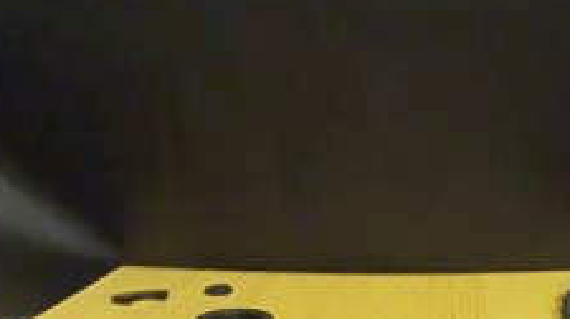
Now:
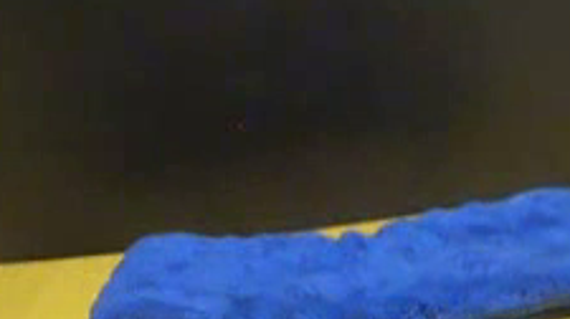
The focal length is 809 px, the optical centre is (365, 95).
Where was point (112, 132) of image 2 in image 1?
out of view
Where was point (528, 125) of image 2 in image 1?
out of view
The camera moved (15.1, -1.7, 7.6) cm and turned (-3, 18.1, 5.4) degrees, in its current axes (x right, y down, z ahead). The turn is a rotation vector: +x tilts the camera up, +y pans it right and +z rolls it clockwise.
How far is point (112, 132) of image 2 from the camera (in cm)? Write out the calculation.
Match in image 1: out of view, so can't triangulate
Depth by eye ≈ 55.0 cm
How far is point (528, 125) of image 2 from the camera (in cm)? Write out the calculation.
Match in image 1: out of view, so can't triangulate
Depth by eye ≈ 62.7 cm
